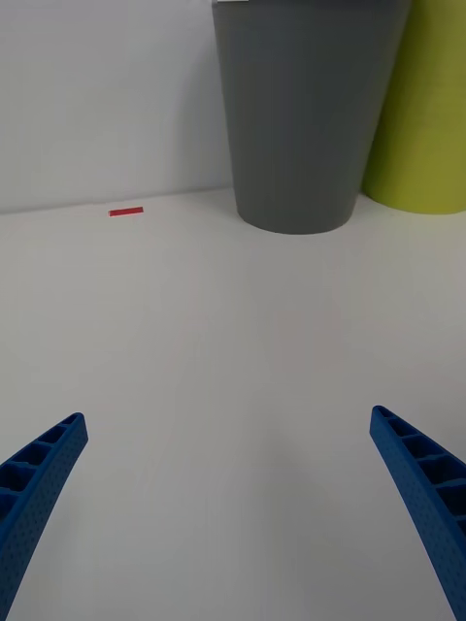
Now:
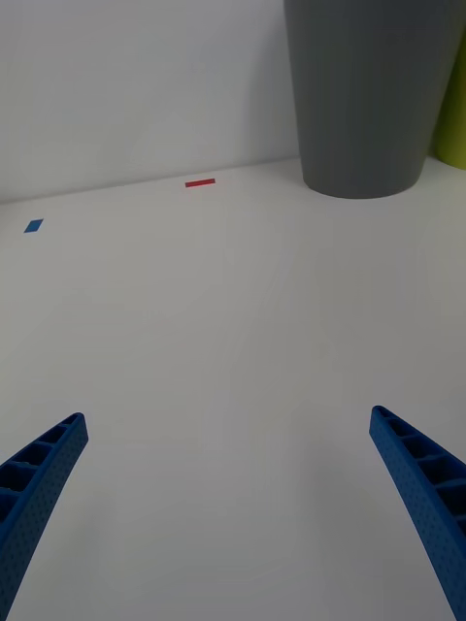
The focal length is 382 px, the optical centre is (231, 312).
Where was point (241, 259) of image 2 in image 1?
[172, 301]
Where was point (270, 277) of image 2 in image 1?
[205, 323]
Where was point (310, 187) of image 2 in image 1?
[244, 220]
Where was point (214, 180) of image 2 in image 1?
[141, 209]
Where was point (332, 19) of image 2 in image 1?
[267, 50]
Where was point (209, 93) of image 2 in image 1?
[134, 116]
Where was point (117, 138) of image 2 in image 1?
[28, 157]
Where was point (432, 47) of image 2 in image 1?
[364, 88]
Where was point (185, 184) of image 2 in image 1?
[110, 212]
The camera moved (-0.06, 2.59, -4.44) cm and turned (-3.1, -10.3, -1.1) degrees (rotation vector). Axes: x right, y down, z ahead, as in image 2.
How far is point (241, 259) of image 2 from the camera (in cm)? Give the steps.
Same point in image 1: (172, 301)
Lens distortion: small
With the camera's turn undone = (172, 301) rotated by (3.1, 10.3, 1.1) degrees = (241, 280)
Parallax in y = 280 - 259 = 21 px
Pixels from centre = 280 - 312 = -32 px
Depth = (focal length × move down - pixels from centre × move ahead) / parallax = (382 × 2.59 - (-32) × (-4.44)) / 21 = (989.38 - 142.08) / 21 = 847.3 / 21 = 40.3 cm
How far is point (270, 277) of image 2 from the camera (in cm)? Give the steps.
Same point in image 1: (205, 323)
Lens distortion: small
With the camera's turn undone = (205, 323) rotated by (3.1, 10.3, 1.1) degrees = (274, 302)
Parallax in y = 302 - 277 = 25 px
Pixels from centre = 302 - 312 = -10 px
Depth = (focal length × move down - pixels from centre × move ahead) / parallax = (382 × 2.59 - (-10) × (-4.44)) / 25 = (989.38 - 44.4) / 25 = 944.98 / 25 = 37.8 cm
